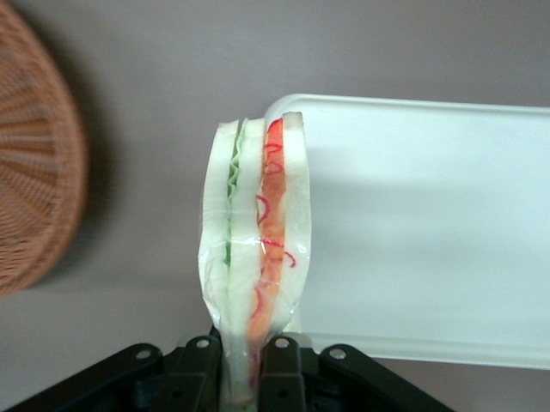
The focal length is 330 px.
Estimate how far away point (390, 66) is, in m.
0.29
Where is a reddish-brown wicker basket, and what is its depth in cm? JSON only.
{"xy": [43, 148], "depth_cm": 30.6}
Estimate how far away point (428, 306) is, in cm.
35.0
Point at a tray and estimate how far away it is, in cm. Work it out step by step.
Position in the image: (430, 266)
Endpoints: (401, 357), (415, 101)
Size in the image = √((415 - 401)² + (357 - 101)²) = 256 px
True size ≈ 26.8 cm
Depth = focal length × true size / size in the image = 330 × 26.8 / 256 = 34.5 cm
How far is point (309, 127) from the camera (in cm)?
30.8
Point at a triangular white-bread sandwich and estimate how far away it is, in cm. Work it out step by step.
Position in the image: (256, 215)
Endpoints: (198, 257), (308, 257)
Size in the image = 308 - 198 = 110 px
True size ≈ 4.6 cm
Depth = focal length × true size / size in the image = 330 × 4.6 / 110 = 13.8 cm
